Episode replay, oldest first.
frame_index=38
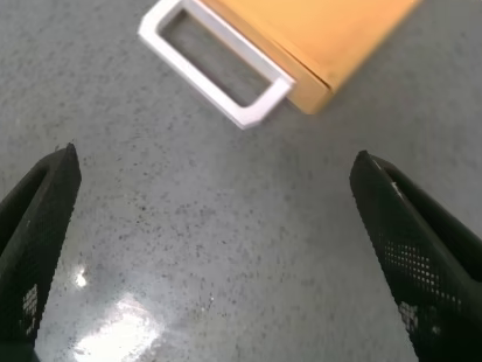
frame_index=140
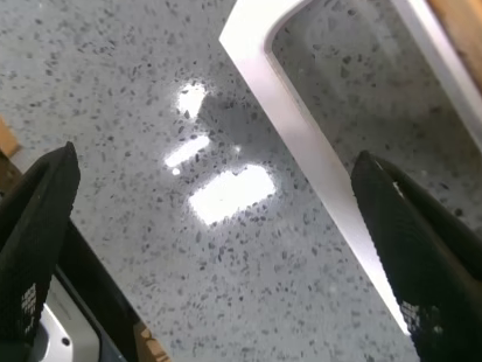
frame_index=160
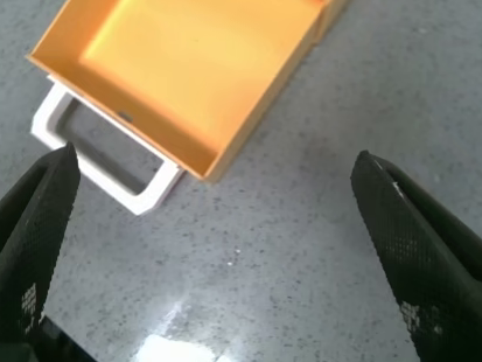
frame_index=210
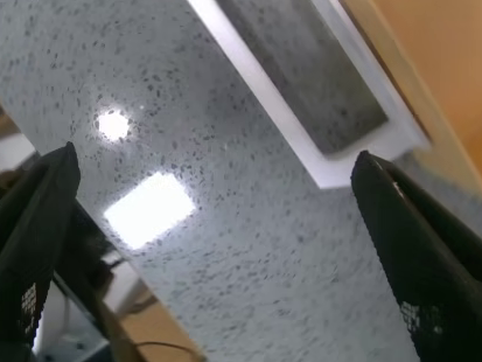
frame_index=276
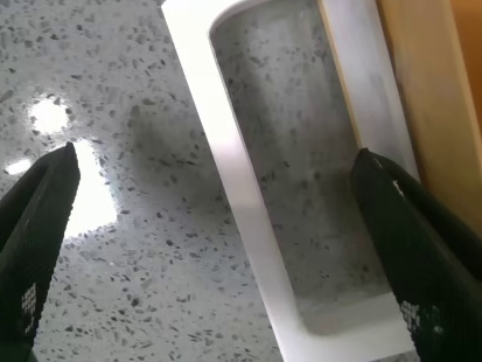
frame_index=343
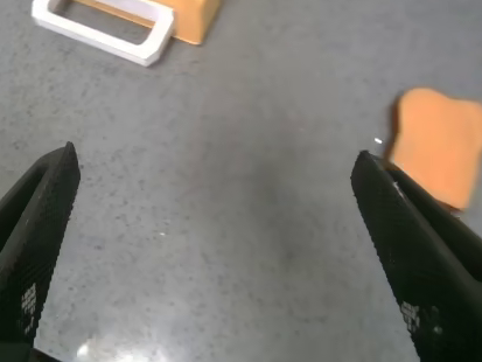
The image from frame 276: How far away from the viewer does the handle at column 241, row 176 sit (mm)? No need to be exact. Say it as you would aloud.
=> one hundred twenty-eight millimetres
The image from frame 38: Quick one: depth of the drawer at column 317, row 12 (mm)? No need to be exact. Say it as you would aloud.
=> three hundred nineteen millimetres
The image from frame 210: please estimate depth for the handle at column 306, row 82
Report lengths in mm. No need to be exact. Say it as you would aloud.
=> two hundred thirty-nine millimetres
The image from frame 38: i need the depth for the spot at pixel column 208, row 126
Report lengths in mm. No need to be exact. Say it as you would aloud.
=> three hundred seventy-eight millimetres
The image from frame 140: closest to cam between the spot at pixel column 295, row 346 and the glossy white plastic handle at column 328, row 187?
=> the glossy white plastic handle at column 328, row 187
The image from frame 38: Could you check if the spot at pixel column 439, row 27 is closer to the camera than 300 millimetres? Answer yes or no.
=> no
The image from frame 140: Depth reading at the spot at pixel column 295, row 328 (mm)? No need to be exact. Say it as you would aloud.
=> two hundred five millimetres
